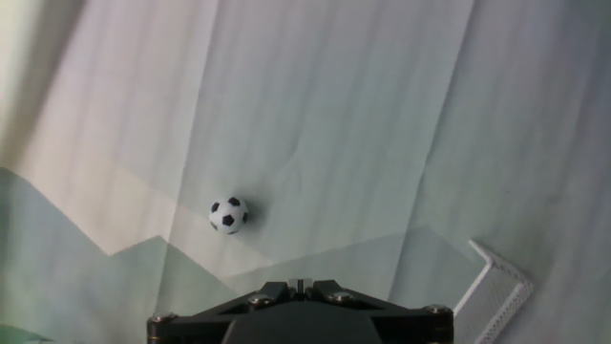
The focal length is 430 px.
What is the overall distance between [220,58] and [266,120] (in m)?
0.07

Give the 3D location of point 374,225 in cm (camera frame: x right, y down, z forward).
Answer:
(6.1, 5.3, 39.5)

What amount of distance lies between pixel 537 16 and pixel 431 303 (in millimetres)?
267

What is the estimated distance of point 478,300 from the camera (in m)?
0.40

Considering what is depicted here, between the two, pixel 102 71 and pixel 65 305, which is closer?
pixel 102 71

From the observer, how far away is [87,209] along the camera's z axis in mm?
413

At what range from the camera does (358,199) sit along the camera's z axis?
1.293ft

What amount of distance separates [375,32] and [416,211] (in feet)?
0.54

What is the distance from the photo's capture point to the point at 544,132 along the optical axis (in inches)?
14.81

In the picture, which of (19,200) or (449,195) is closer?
(449,195)

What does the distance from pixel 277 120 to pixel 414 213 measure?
0.15m

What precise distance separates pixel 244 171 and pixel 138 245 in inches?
4.94

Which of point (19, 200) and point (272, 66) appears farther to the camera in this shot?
point (19, 200)

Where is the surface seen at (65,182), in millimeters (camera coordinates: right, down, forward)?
(-231, 14, 411)

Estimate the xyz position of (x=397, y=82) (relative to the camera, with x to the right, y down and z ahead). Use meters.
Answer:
(0.079, -0.075, 0.381)

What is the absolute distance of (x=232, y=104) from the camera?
0.39m

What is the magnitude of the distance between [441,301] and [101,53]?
0.39 m

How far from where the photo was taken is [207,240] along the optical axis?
1.340ft

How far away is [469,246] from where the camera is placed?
0.39m

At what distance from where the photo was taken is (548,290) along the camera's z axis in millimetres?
389

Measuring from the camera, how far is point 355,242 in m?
0.40
